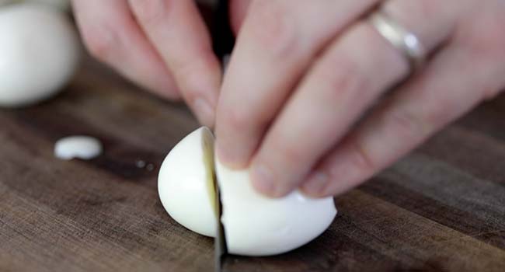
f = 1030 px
Input: Determine whether the hard boiled egg seen at (238, 202) or the ring on finger seen at (399, 39) is larger by longest dimension.
Output: hard boiled egg
Input: Along the viewing direction, how far away is the hard boiled egg seen at (238, 202) in centimeters? Just the number.
Output: 32.8
